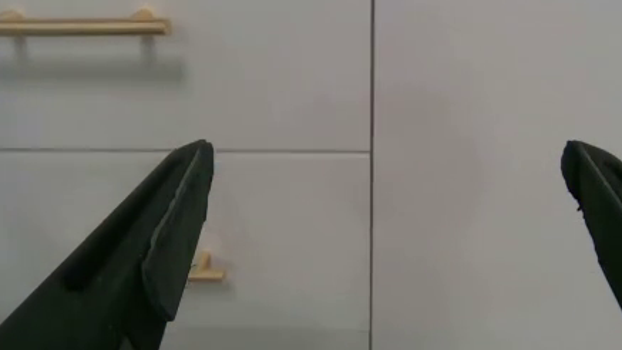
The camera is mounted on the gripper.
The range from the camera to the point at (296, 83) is 34.8 cm.
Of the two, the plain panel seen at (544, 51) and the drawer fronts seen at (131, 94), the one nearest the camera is the plain panel.
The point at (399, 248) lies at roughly 44.5 cm from the camera.
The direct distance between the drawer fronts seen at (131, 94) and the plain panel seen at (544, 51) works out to 30.7 cm.
